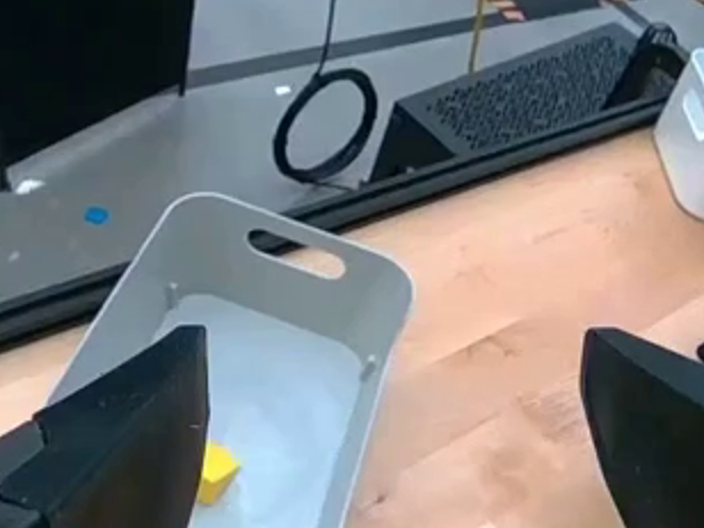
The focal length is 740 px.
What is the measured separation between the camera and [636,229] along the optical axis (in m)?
0.594

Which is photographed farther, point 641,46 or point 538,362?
point 641,46

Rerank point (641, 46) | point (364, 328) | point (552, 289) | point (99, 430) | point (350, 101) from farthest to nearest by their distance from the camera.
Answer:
1. point (350, 101)
2. point (641, 46)
3. point (552, 289)
4. point (364, 328)
5. point (99, 430)

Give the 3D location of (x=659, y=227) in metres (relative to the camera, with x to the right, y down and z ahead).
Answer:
(0.248, -0.030, 0.604)

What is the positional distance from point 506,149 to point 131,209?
117.5 cm

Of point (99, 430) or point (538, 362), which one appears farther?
point (538, 362)

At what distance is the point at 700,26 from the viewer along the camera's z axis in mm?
2869

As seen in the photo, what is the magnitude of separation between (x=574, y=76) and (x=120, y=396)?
1254mm

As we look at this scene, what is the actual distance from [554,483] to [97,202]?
1.372m

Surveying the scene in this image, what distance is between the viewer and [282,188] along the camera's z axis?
5.751ft

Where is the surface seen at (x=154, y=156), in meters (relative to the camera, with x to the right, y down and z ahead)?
(-0.467, -0.254, 1.726)

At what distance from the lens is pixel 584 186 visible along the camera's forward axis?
2.017 ft

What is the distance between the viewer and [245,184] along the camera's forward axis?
1.732 meters

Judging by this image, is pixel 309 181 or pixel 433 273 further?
pixel 309 181

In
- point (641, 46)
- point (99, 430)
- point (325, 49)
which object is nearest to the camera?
point (99, 430)

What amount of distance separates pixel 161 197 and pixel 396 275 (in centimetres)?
133.3

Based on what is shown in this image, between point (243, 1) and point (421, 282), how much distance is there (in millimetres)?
1960

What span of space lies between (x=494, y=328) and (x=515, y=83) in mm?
771

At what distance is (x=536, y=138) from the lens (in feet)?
2.037

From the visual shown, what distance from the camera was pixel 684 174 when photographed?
626mm

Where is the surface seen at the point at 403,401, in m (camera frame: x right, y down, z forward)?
(0.030, 0.081, 0.443)

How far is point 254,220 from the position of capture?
408mm

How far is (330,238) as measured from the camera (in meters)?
0.406
